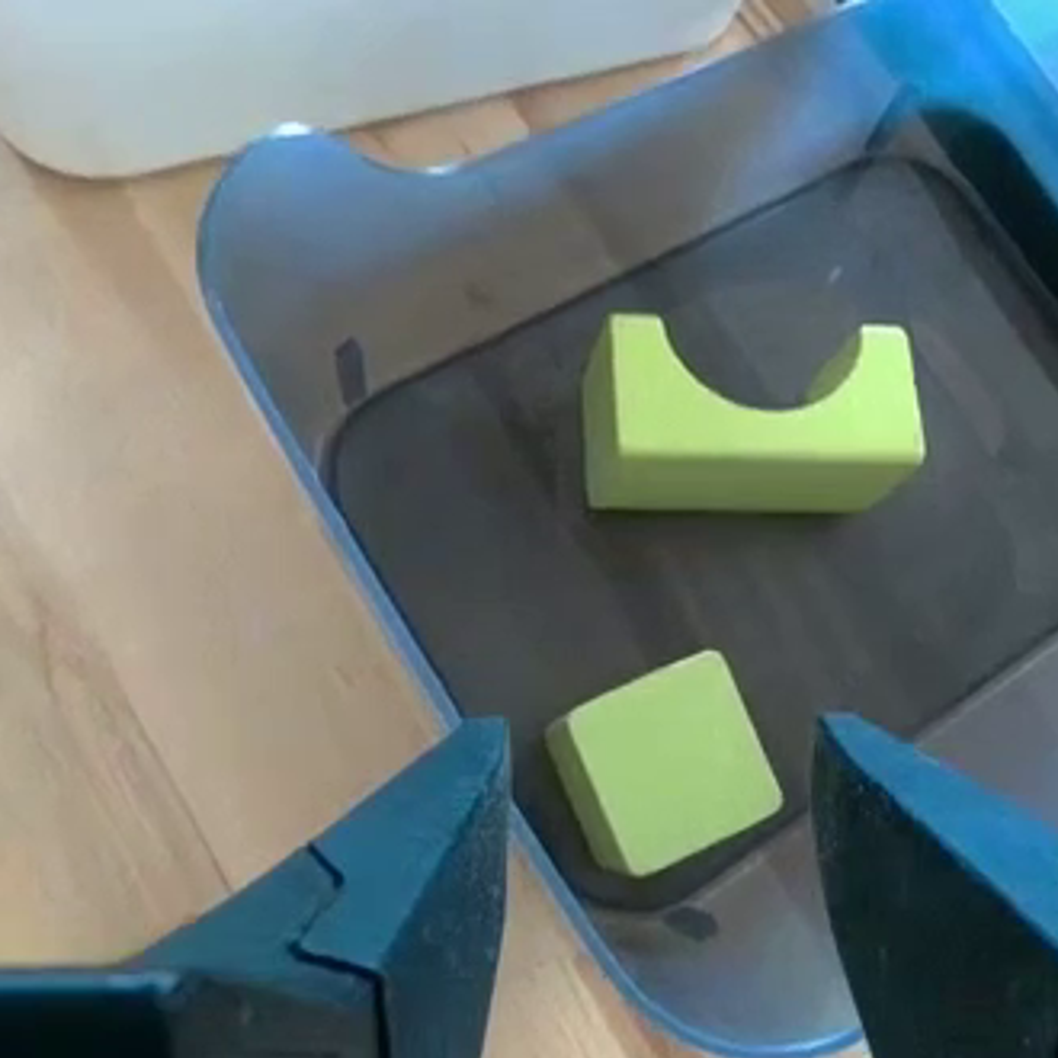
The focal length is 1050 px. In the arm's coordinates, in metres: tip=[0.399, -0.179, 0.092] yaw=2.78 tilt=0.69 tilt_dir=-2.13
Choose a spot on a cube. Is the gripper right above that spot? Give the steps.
Cube: at (662, 764)
Where the gripper would land: (547, 833)
Offset right in the picture ≈ 0.015 m
Offset up in the picture ≈ 0.009 m
Picture right, in the arm's axes = (cos(yaw), sin(yaw)) = (cos(2.78), sin(2.78)) = (-0.935, 0.354)
Picture up, in the arm's axes = (-sin(yaw), cos(yaw)) = (-0.354, -0.935)
Move = offset right × picture right + offset up × picture up = 0.015 × (-0.935, 0.354) + 0.009 × (-0.354, -0.935) = (-0.017, -0.003) m
New position = tip + move = (0.399, -0.179) + (-0.017, -0.003) = (0.382, -0.182) m
Length of the move = √((-0.017)² + (-0.003)²) = 0.017 m
Lined up (within 0.02 m)? 0.017 < 0.02, so yes
